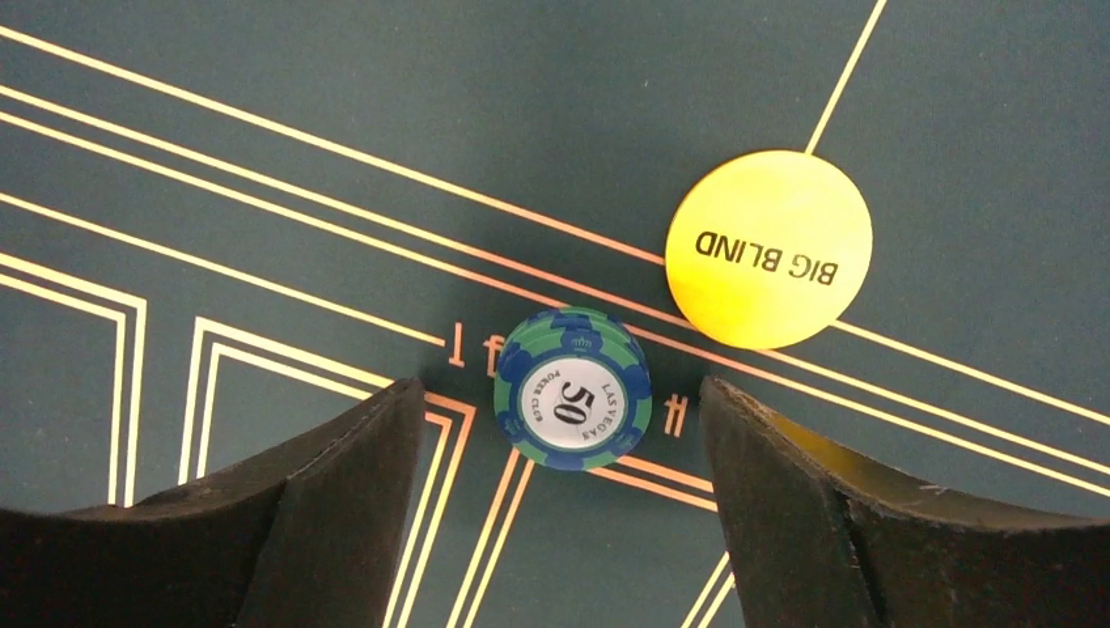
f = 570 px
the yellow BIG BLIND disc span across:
0.048 m
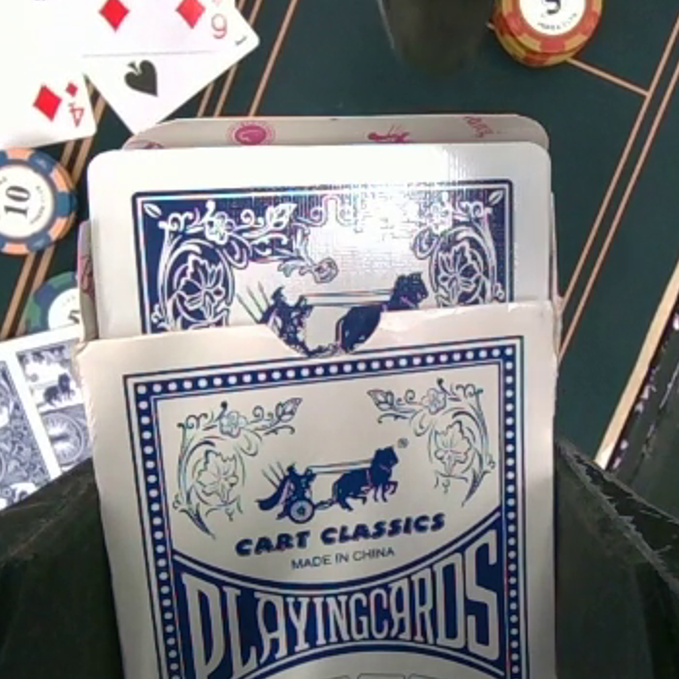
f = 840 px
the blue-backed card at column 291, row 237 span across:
0.027 m
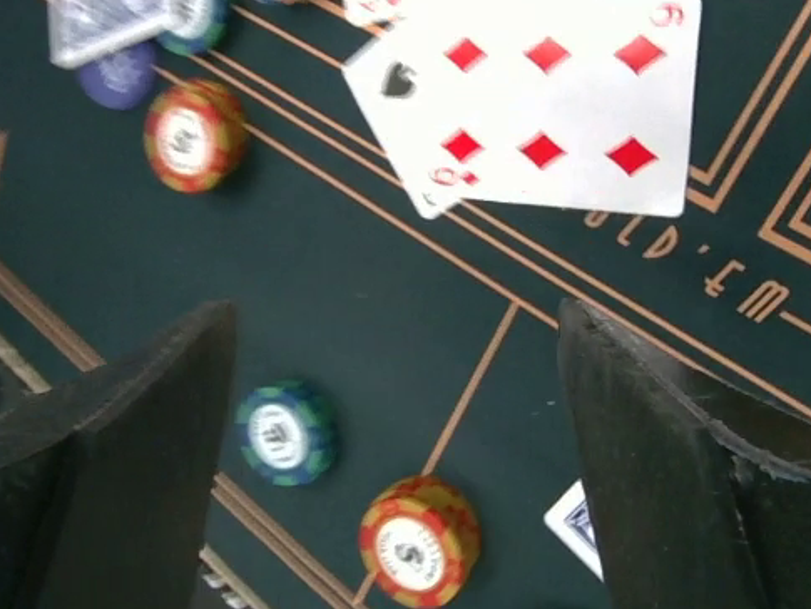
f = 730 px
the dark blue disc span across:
0.025 m
